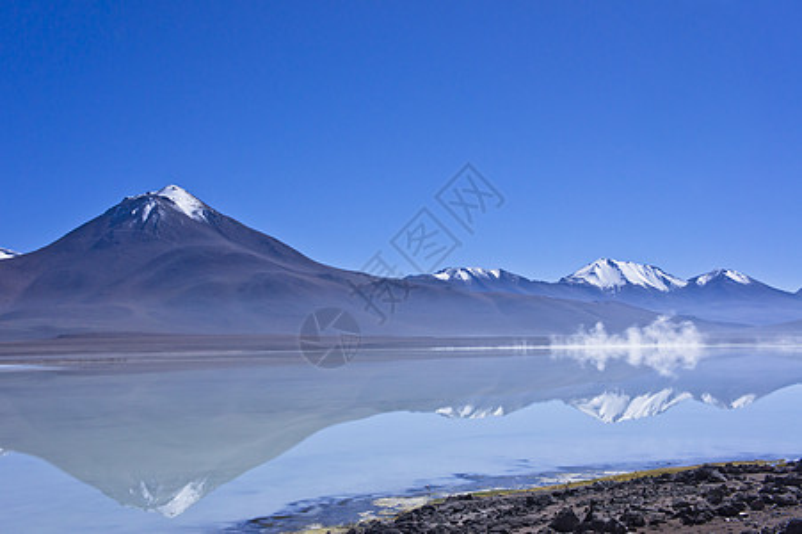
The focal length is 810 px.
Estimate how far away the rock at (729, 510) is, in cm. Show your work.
Edge pixels: (714, 510), (745, 508)
True size ≈ 32.3 cm
Size in pixels = √((745 - 714)² + (510 - 508)²) = 31 px
Distance = focal length · true size / size in pixels = 810 · 32.3 / 31 = 844.0 cm
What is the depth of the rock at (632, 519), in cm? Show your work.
Edge pixels: (619, 519), (645, 519)
True size ≈ 25.5 cm
Size in pixels = 645 - 619 = 26 px
Distance = focal length · true size / size in pixels = 810 · 25.5 / 26 = 794.4 cm
